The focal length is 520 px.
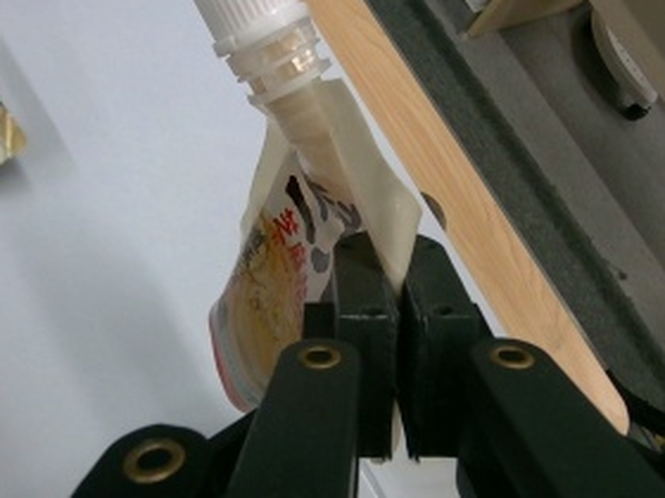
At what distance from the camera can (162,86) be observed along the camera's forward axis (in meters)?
0.367

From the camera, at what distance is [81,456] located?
27.1 centimetres

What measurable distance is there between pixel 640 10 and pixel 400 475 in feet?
4.123

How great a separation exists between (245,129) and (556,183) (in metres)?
1.236

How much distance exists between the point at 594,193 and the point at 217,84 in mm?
1354

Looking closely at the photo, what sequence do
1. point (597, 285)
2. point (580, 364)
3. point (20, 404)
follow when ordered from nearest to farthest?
point (20, 404) → point (580, 364) → point (597, 285)

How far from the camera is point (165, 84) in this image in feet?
1.209

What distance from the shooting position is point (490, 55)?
150.3cm

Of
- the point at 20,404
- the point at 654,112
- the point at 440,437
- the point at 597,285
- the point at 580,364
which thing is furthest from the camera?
the point at 654,112

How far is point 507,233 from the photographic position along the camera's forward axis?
18.38 inches

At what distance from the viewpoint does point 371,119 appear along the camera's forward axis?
1.411ft

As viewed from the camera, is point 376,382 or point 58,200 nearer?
point 376,382

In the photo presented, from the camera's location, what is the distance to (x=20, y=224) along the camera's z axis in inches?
11.79

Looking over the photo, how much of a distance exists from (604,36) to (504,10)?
391 millimetres

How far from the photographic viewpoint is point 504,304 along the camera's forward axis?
43.5cm

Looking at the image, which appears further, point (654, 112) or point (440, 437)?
point (654, 112)

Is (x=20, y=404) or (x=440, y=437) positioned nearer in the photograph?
(x=440, y=437)

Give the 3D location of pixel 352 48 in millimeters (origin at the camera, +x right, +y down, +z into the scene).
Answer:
(19, -187, 476)

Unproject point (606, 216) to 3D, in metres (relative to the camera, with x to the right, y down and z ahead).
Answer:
(0.772, -0.090, 1.436)

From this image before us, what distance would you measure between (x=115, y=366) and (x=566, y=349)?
0.360 meters

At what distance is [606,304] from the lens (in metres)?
1.317

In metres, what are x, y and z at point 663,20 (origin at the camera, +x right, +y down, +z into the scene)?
(0.735, -0.508, 1.119)

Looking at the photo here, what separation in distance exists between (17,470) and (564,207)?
4.561ft
